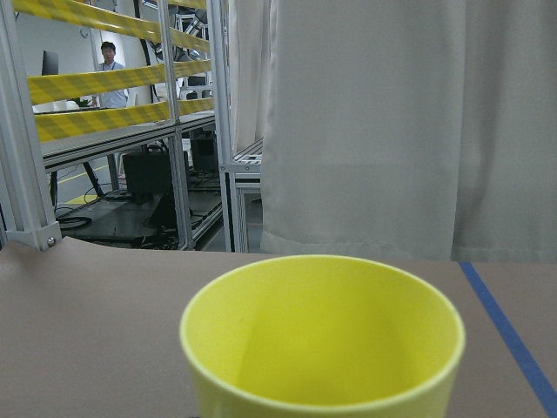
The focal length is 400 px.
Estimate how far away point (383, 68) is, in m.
0.809
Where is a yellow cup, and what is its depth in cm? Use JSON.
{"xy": [258, 334], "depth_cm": 14.5}
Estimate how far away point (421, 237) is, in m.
0.859
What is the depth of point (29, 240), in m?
0.388
